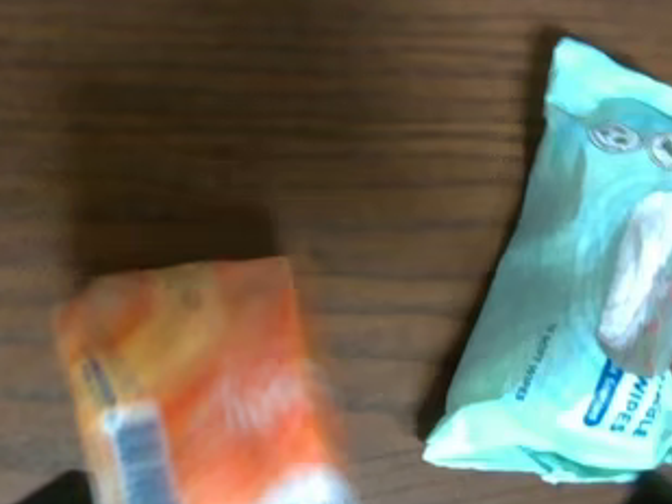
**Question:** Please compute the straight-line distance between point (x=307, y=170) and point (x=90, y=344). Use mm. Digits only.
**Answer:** 76

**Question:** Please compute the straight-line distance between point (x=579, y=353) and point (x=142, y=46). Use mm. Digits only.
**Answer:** 140

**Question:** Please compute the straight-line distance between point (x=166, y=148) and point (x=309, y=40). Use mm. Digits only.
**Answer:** 52

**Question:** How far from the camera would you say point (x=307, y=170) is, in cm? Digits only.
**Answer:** 20.0

